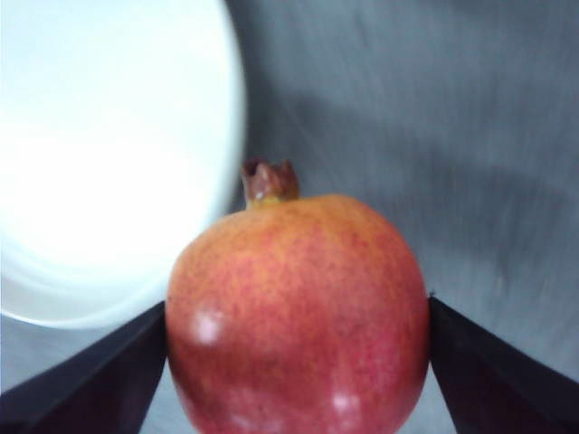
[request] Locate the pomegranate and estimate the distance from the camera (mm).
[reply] 298,312, 86 mm
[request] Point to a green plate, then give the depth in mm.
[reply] not in this picture
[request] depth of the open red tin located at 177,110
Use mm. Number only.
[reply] no open red tin visible
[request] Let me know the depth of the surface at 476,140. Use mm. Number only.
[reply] 162
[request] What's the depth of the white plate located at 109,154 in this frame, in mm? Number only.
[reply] 200
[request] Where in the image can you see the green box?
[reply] green box not found
